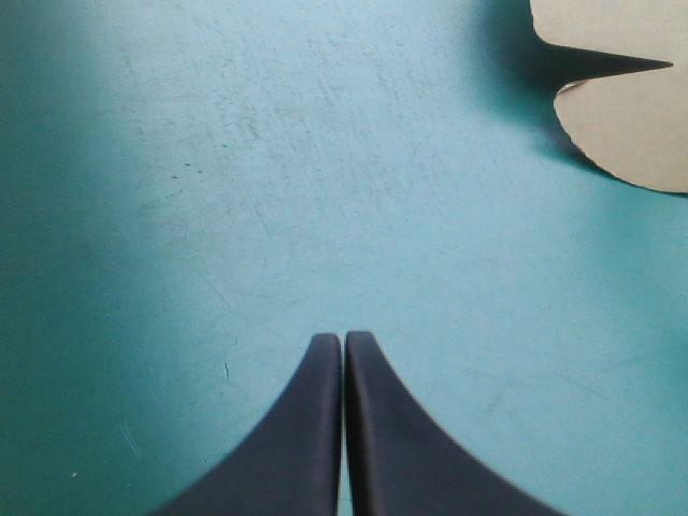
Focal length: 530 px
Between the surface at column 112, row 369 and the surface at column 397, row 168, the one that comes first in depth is the surface at column 112, row 369.
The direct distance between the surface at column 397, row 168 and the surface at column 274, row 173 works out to 3.4 inches.
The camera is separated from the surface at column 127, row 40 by 17.1 inches.
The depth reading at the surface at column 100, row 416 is 10.5 inches.
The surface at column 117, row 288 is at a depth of 12.1 inches.
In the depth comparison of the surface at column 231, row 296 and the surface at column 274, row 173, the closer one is the surface at column 231, row 296.
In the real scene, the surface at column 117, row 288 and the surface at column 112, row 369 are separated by 1.9 inches, point to point.
